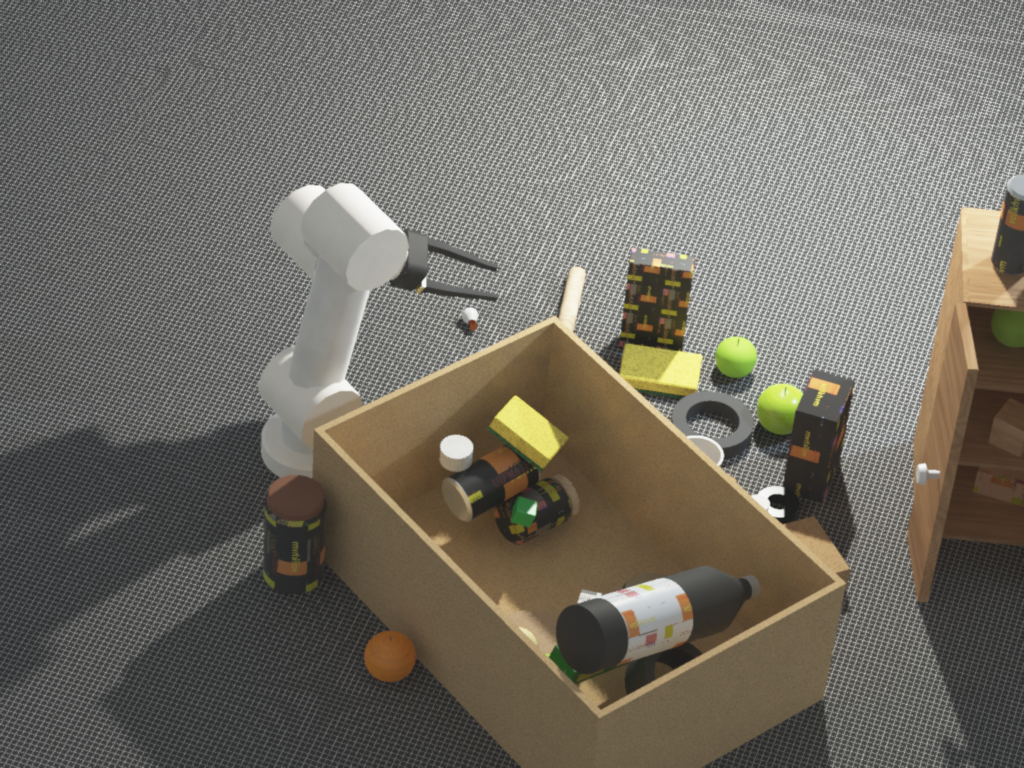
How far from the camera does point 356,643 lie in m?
4.475

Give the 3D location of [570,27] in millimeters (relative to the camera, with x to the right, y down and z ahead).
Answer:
(94, -572, 5470)

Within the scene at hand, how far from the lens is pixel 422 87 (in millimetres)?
5333

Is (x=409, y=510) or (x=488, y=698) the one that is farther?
(x=409, y=510)

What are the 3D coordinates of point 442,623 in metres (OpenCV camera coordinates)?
(-0.089, 0.307, 4.363)

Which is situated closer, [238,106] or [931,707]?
[931,707]

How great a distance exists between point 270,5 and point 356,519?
1.292m

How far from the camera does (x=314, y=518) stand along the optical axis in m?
4.444

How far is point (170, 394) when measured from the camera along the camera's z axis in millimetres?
4793

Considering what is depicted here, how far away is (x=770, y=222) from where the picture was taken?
5152 mm

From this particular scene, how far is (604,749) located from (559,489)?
1.769 feet

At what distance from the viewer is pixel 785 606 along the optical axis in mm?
4430

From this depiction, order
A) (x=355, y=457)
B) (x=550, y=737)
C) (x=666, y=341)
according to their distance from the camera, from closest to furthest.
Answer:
(x=550, y=737) < (x=355, y=457) < (x=666, y=341)

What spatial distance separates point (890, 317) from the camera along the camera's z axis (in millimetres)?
5013

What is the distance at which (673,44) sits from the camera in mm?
5456

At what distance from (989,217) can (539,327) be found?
2.039 ft

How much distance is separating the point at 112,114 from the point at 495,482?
3.461 feet
